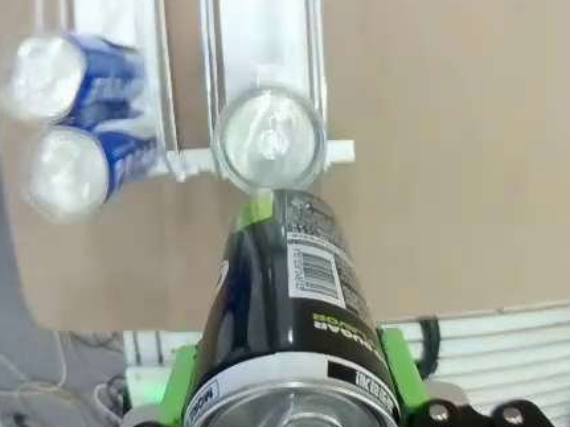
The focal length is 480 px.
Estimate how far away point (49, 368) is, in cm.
146.9
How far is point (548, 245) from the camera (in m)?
0.413
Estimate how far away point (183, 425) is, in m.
0.112
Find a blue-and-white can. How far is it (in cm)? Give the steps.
Pixel: (78, 167)
Endpoints: (86, 129), (98, 208)
Size in the image = sqrt((98 - 86)^2 + (208 - 129)^2) = 80 px
Physical size ≈ 4.2 cm
Distance from the camera = focal length * physical size / size in the image = 480 * 4.2 / 80 = 25.2 cm
